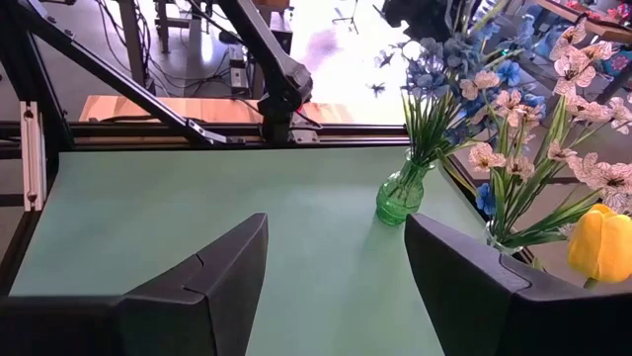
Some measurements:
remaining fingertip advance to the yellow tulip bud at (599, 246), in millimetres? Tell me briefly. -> 60 millimeters in the pointing direction.
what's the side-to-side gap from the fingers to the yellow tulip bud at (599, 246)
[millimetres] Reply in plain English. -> Roughly 152 millimeters to the right for the yellow tulip bud at (599, 246).
